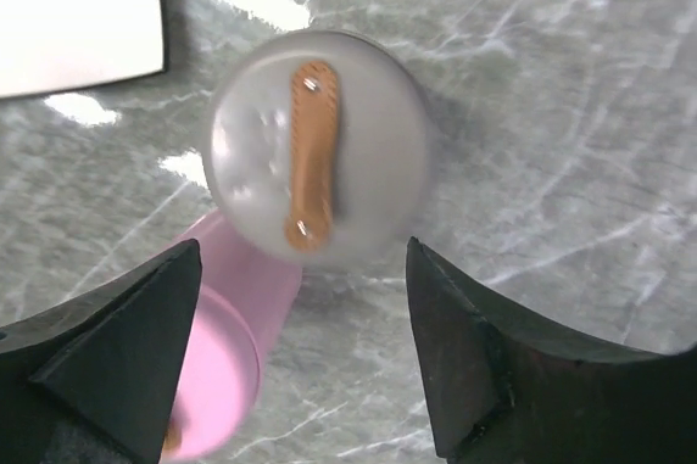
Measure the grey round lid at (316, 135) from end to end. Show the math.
Real span ≈ 10.3 cm
Edges: (316, 31), (316, 263)
Apparent span = 263 - 31 = 232 px
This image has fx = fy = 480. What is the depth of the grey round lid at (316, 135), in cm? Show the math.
Depth = focal length × real span / apparent span = 480 × 10.3 / 232 = 21.3 cm
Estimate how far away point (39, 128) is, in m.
0.404
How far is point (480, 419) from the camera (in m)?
0.080
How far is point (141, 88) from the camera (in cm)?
38.2
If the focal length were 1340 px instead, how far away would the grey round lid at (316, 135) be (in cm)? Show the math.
Depth = focal length × real span / apparent span = 1340 × 10.3 / 232 = 59.5 cm
